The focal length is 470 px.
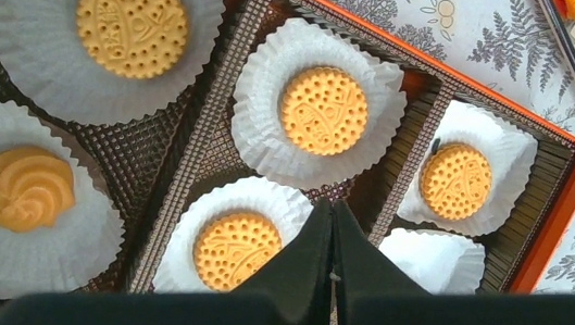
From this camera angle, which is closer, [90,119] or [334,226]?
[334,226]

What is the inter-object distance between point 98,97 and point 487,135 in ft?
0.734

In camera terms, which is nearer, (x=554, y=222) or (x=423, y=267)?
(x=554, y=222)

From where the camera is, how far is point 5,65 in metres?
0.212

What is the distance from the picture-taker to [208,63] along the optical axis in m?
0.221

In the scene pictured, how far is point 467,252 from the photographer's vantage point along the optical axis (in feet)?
0.951

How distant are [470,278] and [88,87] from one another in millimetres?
248

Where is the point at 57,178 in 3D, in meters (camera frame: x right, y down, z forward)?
(-0.107, 0.007, 0.232)

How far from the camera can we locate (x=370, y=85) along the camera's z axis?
0.843ft

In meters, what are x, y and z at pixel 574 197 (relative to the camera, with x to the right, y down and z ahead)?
(0.169, 0.021, 0.257)

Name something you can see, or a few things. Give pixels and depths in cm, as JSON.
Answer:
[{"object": "swirl", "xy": [23, 187], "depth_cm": 22.6}, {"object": "orange box", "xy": [574, 175], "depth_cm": 25.8}]

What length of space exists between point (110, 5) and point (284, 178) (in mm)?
118

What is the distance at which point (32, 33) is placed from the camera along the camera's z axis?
0.217 m

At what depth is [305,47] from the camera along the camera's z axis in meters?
0.242

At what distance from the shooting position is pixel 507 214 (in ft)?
0.949

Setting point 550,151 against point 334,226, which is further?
point 550,151

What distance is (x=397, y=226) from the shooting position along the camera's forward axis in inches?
11.06

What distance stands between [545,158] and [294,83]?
16.5cm
